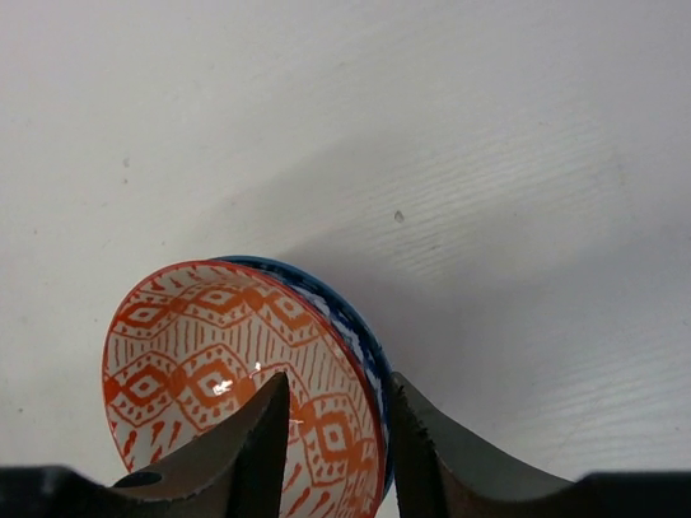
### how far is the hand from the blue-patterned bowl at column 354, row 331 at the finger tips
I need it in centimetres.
1.4 centimetres

